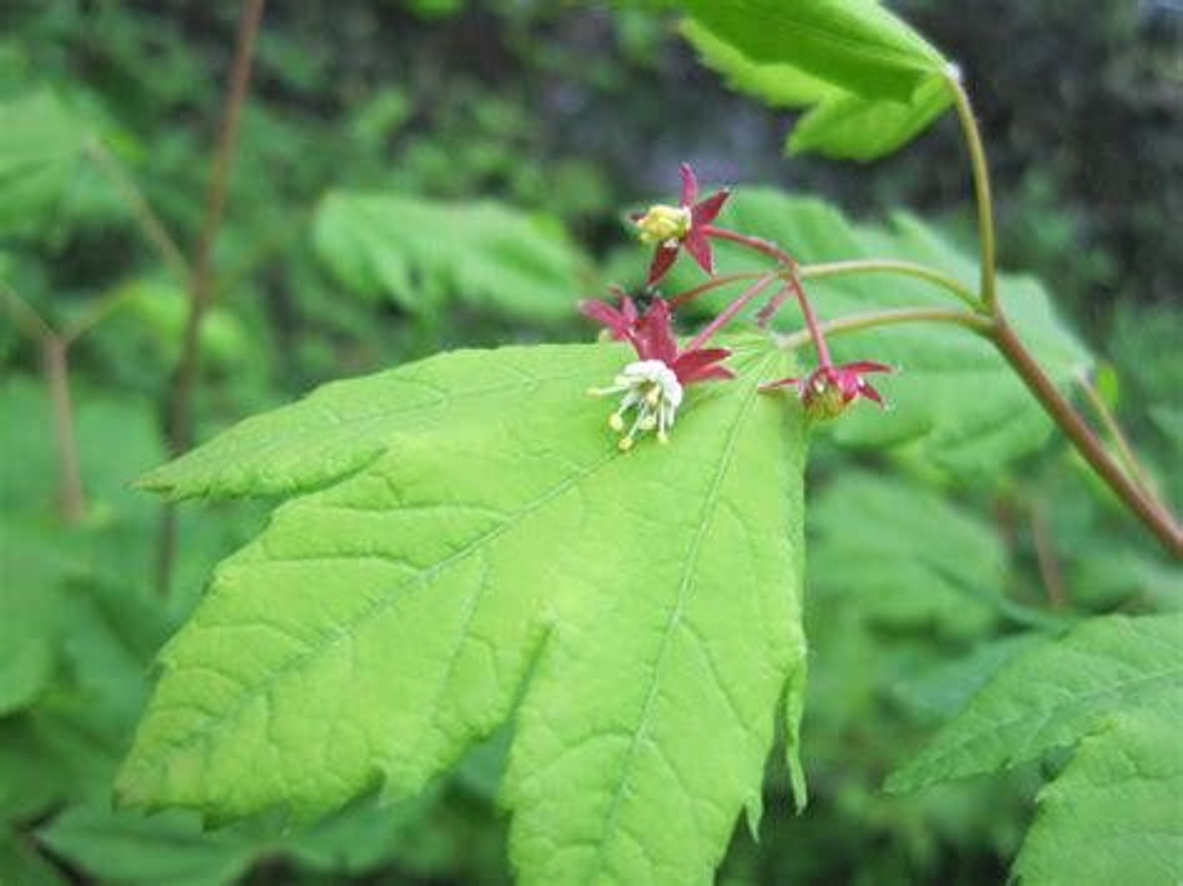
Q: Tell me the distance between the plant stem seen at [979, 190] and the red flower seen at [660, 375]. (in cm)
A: ~4.3 centimeters.
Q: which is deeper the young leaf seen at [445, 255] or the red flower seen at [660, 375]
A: The young leaf.
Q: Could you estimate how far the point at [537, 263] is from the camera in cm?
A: ~32.8 centimeters.
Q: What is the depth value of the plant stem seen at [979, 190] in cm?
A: ~18.2 centimeters.
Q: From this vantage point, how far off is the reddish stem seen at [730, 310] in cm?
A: ~16.7 centimeters.
